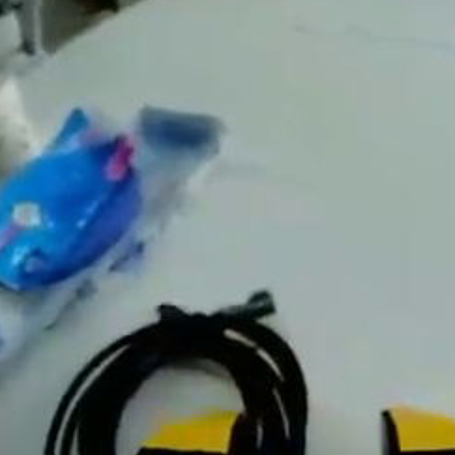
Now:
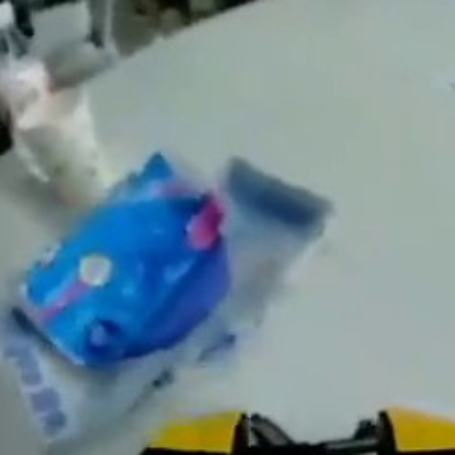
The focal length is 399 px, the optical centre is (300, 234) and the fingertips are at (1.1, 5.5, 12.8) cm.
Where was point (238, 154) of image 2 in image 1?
[153, 108]
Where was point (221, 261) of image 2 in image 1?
[133, 189]
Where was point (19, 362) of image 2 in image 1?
out of view
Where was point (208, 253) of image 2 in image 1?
[121, 184]
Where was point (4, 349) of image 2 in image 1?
out of view
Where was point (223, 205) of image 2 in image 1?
[132, 142]
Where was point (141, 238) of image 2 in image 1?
[65, 184]
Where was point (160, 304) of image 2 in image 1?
[80, 231]
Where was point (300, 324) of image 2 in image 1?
[202, 228]
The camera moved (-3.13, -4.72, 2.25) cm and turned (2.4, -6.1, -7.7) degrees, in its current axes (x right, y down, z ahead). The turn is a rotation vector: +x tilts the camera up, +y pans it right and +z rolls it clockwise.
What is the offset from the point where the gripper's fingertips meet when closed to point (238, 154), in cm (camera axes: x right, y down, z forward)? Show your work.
In image 1: (153, 108)
Lens distortion: too large to triangulate
Depth by eye ~ 32.6 cm
Right of the camera ~ -5.2 cm
Down from the camera ~ -6.7 cm
From the fingertips = (right, down, depth) - fingertips = (-5.2, -6.7, 32.6) - (1.1, 5.5, 12.8) = (-6.3, -12.2, 19.8) cm
If I closed now, would that point be between the fingertips? no
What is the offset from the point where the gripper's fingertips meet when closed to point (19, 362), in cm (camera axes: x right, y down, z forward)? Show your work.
In image 1: out of view, so can't triangulate
Depth by eye ~ 17.2 cm
Right of the camera ~ -15.6 cm
Down from the camera ~ 7.1 cm
From the fingertips = (right, down, depth) - fingertips = (-15.6, 7.1, 17.2) - (1.1, 5.5, 12.8) = (-16.7, 1.6, 4.4) cm
If I closed now, would that point be between the fingertips? no
